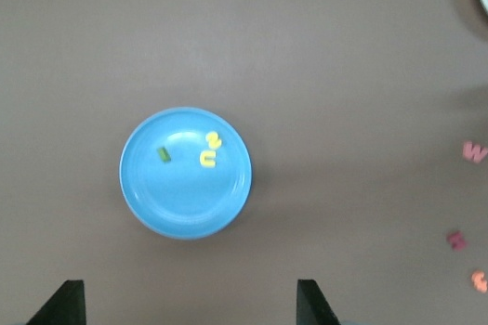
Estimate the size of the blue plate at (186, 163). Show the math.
Actual size ≈ 19.8 cm
Edges: (185, 108), (185, 239)
Apparent size = 239 - 108 = 131 px
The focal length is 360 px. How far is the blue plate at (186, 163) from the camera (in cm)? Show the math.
Depth = focal length · actual size / apparent size = 360 · 19.8 / 131 = 54.4 cm
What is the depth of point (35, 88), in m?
0.548
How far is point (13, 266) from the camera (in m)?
0.584
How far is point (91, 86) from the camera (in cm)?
54.6
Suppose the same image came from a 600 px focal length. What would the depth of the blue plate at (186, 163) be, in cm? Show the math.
Depth = focal length · actual size / apparent size = 600 · 19.8 / 131 = 90.7 cm
